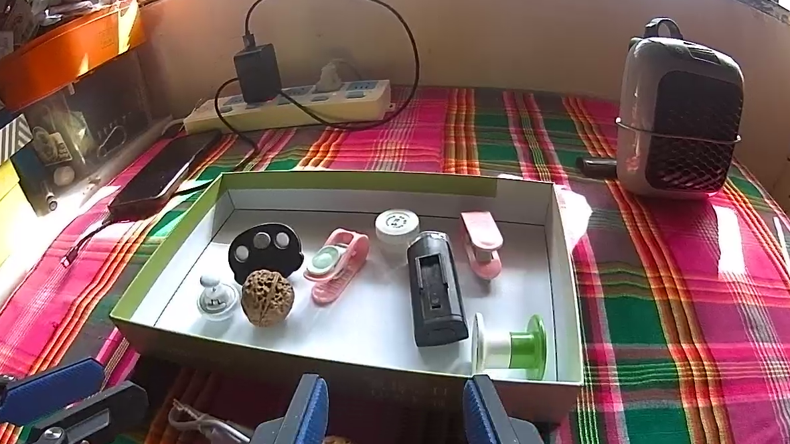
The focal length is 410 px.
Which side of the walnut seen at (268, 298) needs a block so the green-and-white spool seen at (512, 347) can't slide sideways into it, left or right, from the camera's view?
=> Right.
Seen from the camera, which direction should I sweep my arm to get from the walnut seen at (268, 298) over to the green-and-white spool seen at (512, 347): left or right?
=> Right.
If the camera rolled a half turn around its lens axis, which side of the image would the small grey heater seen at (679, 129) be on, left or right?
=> Left.
